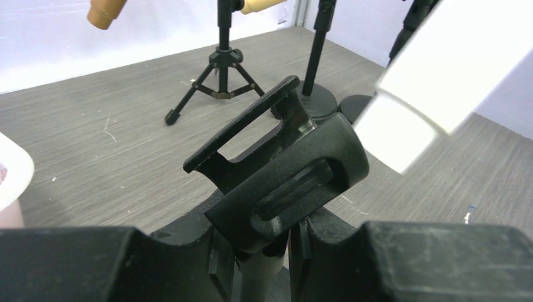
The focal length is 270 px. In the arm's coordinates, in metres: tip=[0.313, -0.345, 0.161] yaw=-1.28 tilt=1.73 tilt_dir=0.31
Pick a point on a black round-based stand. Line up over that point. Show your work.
Black round-based stand: pixel (352, 106)
Spot straight below the gripper: (245, 292)
Offset right in the picture ≈ 0.156 m
Offset up in the picture ≈ 0.285 m
Picture right, in the arm's axes = (cos(yaw), sin(yaw)) = (cos(-1.28), sin(-1.28)) = (0.287, -0.958)
Picture up, in the arm's axes = (-sin(yaw), cos(yaw)) = (0.958, 0.287)
Move = offset right × picture right + offset up × picture up = 0.156 × (0.287, -0.958) + 0.285 × (0.958, 0.287) = (0.318, -0.068) m
New position = tip + move = (0.313, -0.345) + (0.318, -0.068) = (0.631, -0.413) m
Length of the move = √(0.318² + (-0.068)²) = 0.325 m
Lined up to begin with (within 0.02 m)? 0.325 ≥ 0.02, so no
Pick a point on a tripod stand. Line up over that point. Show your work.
Tripod stand: pixel (226, 58)
Spot straight below the gripper: (245, 292)
Offset right in the picture ≈ -0.049 m
Offset up in the picture ≈ 0.269 m
Picture right, in the arm's axes = (cos(yaw), sin(yaw)) = (cos(-1.28), sin(-1.28)) = (0.287, -0.958)
Picture up, in the arm's axes = (-sin(yaw), cos(yaw)) = (0.958, 0.287)
Move = offset right × picture right + offset up × picture up = -0.049 × (0.287, -0.958) + 0.269 × (0.958, 0.287) = (0.244, 0.124) m
New position = tip + move = (0.313, -0.345) + (0.244, 0.124) = (0.557, -0.221) m
Length of the move = √(0.244² + 0.124²) = 0.274 m
Lined up to begin with (within 0.02 m)? 0.274 ≥ 0.02, so no
